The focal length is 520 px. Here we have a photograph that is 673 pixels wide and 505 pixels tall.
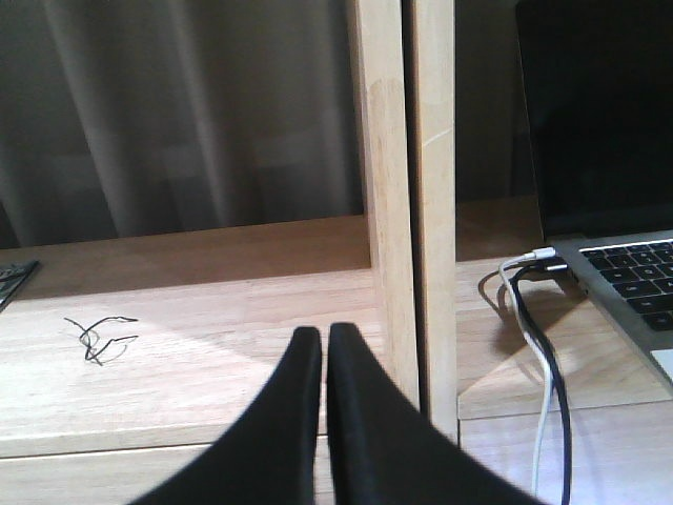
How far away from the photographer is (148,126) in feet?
2.077

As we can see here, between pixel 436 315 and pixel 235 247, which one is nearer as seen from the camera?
pixel 436 315

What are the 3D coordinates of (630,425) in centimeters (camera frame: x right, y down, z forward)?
(19.9, 12.6, 34.0)

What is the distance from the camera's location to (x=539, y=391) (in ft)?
1.086

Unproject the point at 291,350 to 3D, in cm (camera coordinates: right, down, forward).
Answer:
(-0.6, 2.3, 9.9)

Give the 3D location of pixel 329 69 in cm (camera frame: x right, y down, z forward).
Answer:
(0.7, -19.1, 61.8)

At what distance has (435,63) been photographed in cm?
24.5

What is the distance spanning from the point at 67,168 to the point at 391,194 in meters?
0.534

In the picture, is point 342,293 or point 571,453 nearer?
point 571,453

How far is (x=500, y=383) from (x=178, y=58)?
19.02 inches

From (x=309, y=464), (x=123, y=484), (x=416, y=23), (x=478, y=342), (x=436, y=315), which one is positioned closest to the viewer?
(x=309, y=464)

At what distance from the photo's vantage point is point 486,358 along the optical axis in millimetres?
363

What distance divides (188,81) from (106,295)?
0.260 metres

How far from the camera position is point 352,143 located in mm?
650

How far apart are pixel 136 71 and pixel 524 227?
1.520 ft

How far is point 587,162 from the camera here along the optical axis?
0.472m

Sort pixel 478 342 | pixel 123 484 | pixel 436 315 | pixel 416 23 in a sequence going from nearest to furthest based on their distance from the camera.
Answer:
pixel 416 23
pixel 436 315
pixel 123 484
pixel 478 342

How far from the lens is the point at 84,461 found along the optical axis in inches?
12.77

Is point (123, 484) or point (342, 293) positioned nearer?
point (123, 484)

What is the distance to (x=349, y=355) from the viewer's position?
101 millimetres

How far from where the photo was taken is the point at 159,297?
467 mm

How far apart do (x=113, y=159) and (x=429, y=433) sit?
0.627 m

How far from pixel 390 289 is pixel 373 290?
0.533 feet
